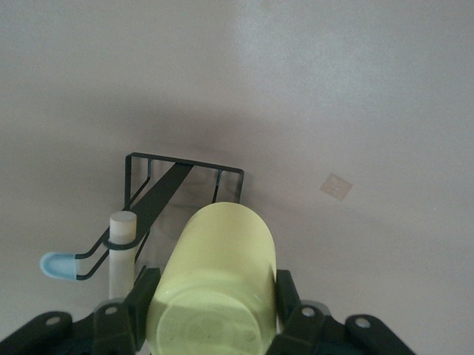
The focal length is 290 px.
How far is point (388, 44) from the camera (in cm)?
27.5
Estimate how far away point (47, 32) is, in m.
0.290
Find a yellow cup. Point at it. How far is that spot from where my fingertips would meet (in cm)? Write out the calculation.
Where the fingertips would meet: at (220, 282), depth ≈ 16.4 cm
Yellow cup: at (212, 303), depth ≈ 11.2 cm
Ahead = object depth − fingertip depth = 11.2 − 16.4 = -5.2 cm
Right of the fingertips ≈ 0.1 cm
Down from the fingertips ≈ -1.1 cm
Distance = √(ahead² + right² + down²) = √((-5.2)² + 0.1² + (-1.1)²) = 5.3 cm
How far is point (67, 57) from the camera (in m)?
0.296
